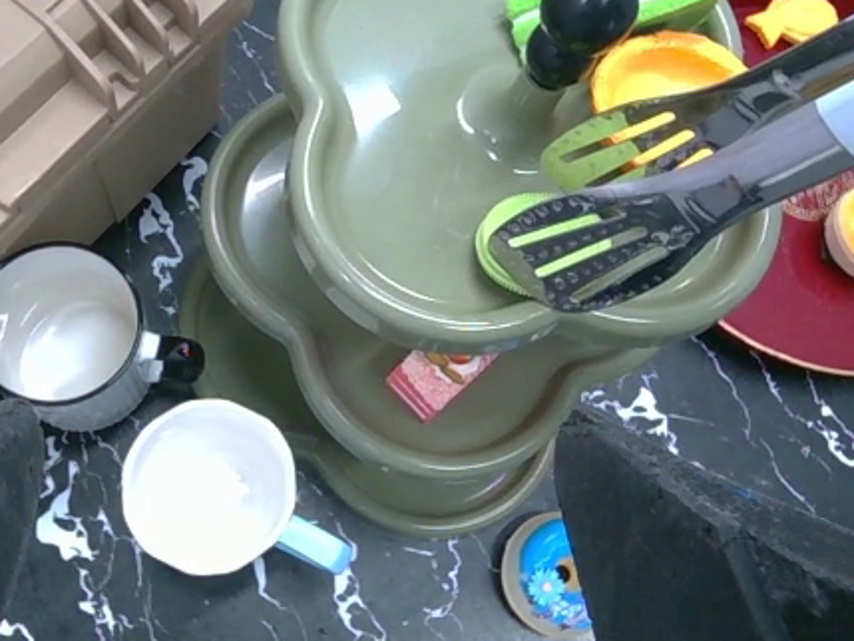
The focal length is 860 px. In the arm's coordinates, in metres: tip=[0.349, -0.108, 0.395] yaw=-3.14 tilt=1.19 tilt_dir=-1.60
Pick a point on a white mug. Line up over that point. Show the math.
White mug: at (210, 462)
Going straight down, the gripper lands at: (250, 527)
Offset right in the image ≈ -0.020 m
Offset up in the image ≈ 0.030 m
Image right, in the arm's axes = (cos(yaw), sin(yaw)) = (cos(-3.14), sin(-3.14)) = (-1.000, -0.002)
Image up, in the arm's axes = (-sin(yaw), cos(yaw)) = (0.002, -1.000)
Move = offset right × image right + offset up × image up = -0.020 × (-1.000, -0.002) + 0.030 × (0.002, -1.000) = (0.020, -0.030) m
Target = tip + move = (0.349, -0.108) + (0.020, -0.030) = (0.369, -0.138) m
Distance to move = √(0.020² + (-0.030)²) = 0.036 m
Lined up already (within 0.02 m)? 0.036 ≥ 0.02, so no
